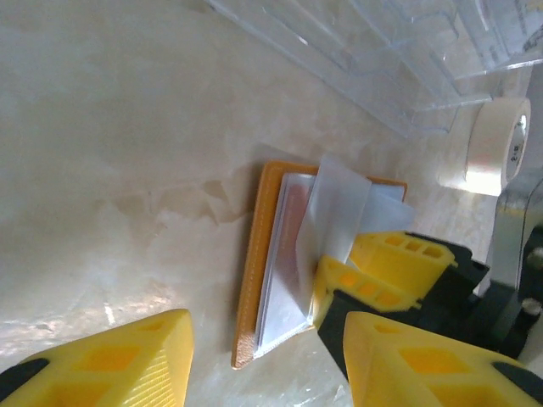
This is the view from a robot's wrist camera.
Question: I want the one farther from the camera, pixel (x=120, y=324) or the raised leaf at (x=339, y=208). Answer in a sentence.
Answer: I'd go with the raised leaf at (x=339, y=208).

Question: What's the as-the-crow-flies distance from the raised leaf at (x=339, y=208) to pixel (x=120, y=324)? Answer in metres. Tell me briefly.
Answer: 0.130 meters

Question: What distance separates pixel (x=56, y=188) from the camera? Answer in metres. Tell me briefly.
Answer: Close to 0.102 meters.

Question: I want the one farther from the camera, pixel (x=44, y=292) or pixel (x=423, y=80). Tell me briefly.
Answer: pixel (x=423, y=80)

